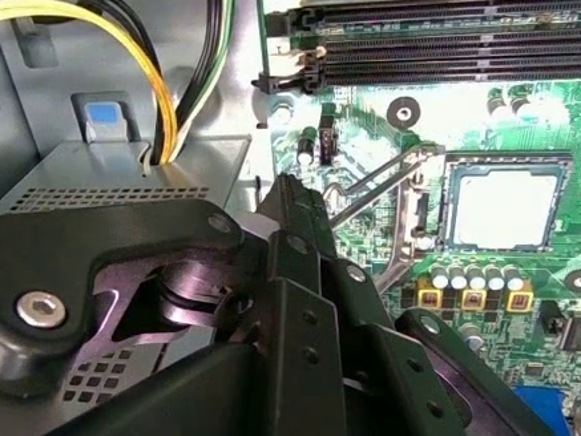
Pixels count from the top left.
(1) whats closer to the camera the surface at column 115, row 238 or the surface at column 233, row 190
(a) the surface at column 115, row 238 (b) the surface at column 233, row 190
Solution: (a) the surface at column 115, row 238
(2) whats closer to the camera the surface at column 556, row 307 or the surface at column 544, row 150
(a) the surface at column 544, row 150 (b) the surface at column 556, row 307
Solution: (a) the surface at column 544, row 150
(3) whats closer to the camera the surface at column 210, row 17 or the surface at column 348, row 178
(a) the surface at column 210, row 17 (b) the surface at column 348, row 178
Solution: (a) the surface at column 210, row 17
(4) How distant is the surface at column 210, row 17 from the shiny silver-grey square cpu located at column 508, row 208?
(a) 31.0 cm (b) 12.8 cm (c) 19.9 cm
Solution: (b) 12.8 cm
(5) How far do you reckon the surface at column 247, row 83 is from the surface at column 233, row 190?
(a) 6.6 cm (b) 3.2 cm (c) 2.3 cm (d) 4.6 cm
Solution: (d) 4.6 cm
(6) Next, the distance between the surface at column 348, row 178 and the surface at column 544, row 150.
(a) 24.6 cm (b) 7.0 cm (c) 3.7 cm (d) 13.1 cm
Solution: (b) 7.0 cm
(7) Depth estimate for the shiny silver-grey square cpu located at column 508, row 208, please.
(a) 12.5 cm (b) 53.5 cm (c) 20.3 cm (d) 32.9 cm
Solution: (c) 20.3 cm
